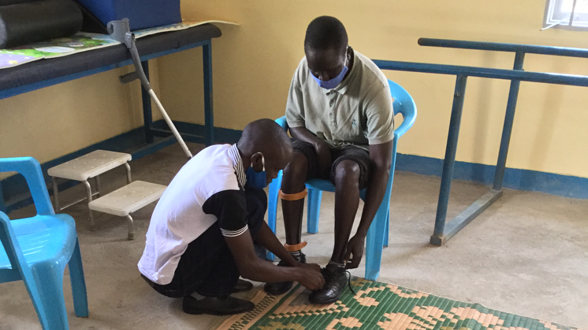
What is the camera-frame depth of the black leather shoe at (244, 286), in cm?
224.0
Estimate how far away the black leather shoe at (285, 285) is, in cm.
221.9
